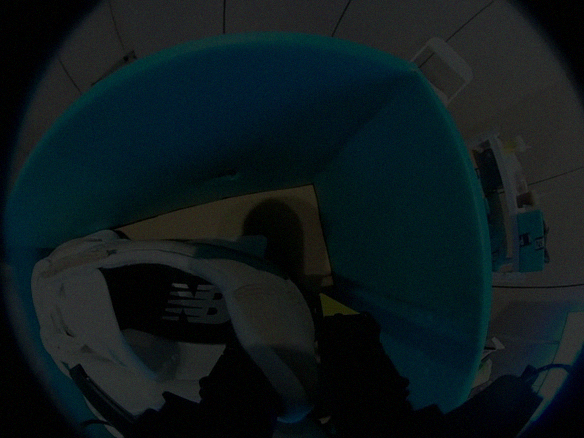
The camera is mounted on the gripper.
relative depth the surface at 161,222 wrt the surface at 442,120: 9.0 cm
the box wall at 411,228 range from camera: 7.1 cm
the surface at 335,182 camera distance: 12.8 cm
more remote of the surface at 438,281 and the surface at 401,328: the surface at 401,328
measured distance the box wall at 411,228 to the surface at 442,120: 4.5 cm
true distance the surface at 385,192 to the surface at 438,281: 4.6 cm
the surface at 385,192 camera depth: 8.3 cm
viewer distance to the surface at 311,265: 16.3 cm
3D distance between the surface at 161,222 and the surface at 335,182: 14.8 cm
